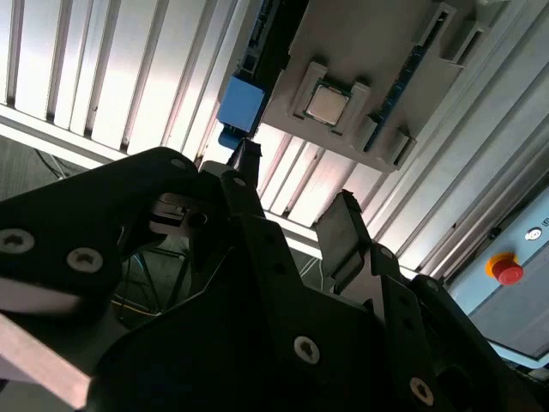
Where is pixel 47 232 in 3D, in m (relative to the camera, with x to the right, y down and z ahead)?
(-0.044, 0.005, 0.066)

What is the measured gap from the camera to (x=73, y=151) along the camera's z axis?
0.378 metres

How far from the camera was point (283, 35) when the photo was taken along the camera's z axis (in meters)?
0.181

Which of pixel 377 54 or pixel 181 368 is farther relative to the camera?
pixel 377 54

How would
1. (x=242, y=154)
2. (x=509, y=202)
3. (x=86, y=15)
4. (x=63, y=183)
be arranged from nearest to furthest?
(x=63, y=183)
(x=242, y=154)
(x=86, y=15)
(x=509, y=202)

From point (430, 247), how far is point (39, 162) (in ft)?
4.640

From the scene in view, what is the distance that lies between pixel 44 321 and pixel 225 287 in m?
0.035

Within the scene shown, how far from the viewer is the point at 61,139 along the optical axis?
1.239 feet

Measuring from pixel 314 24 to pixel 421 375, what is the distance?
0.310 metres

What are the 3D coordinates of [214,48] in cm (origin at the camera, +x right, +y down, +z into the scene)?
(-5.6, -15.1, 32.7)

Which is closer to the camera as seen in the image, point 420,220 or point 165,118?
point 165,118

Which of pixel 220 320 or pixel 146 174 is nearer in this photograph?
pixel 220 320

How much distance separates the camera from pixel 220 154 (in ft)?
1.247

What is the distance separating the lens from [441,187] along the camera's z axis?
0.397 meters

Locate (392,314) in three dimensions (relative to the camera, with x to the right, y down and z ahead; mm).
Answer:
(30, 28, 85)

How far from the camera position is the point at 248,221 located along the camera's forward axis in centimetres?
9.2

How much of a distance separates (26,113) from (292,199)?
12.04 inches

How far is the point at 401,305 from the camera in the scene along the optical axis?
3.56 inches

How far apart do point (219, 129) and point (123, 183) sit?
289 millimetres

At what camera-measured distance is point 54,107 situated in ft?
1.187

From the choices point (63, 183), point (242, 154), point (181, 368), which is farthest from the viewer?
point (242, 154)

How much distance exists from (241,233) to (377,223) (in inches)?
14.22

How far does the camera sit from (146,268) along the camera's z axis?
1.281 m
